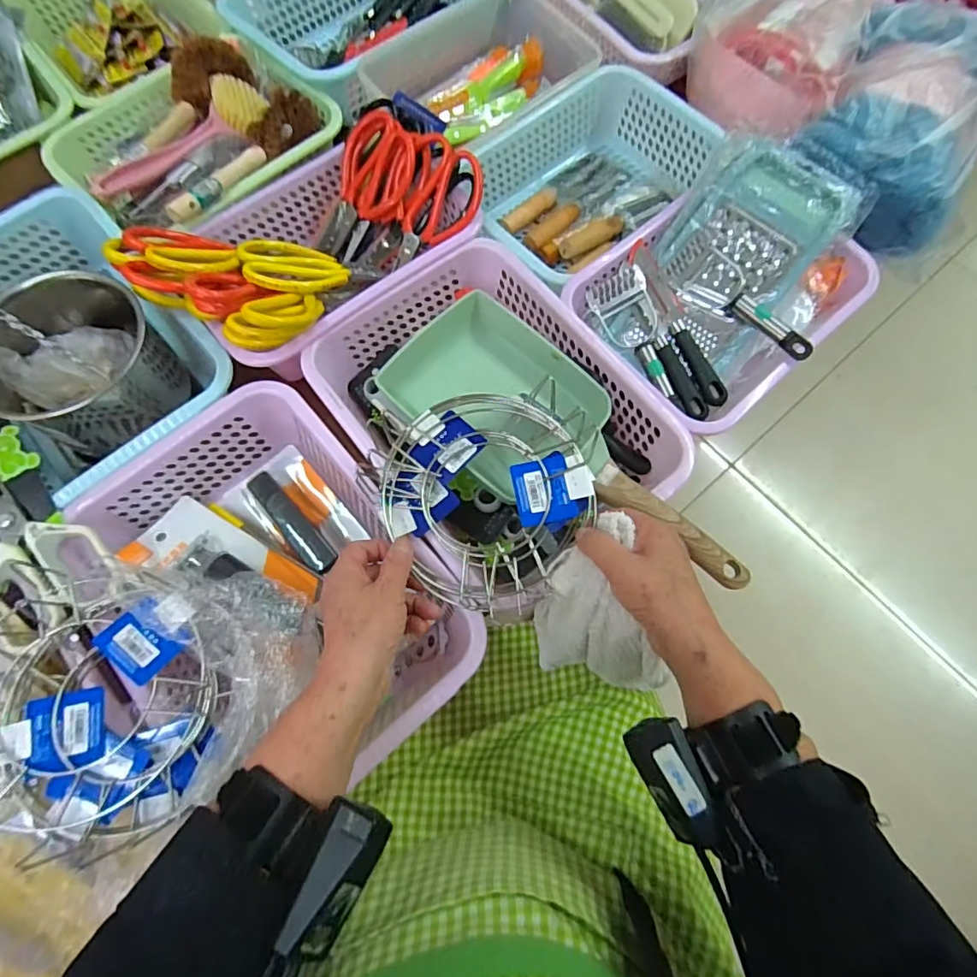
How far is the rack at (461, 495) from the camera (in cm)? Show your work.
Edge pixels: (493, 395), (493, 624)
True span across the line of sight ≈ 19.6 cm
Span in the image = 624 - 395 = 229 px
Focal length ≈ 520 px
Distance from the camera = focal length * true span / span in the image = 520 * 19.6 / 229 = 44.5 cm
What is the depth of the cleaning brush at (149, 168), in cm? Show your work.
Edge pixels: (107, 202), (245, 82)
True span across the line of sight ≈ 20.9 cm
Span in the image = sqrt((245 - 107)^2 + (202 - 82)^2) = 183 px
Distance from the camera = focal length * true span / span in the image = 520 * 20.9 / 183 = 59.4 cm
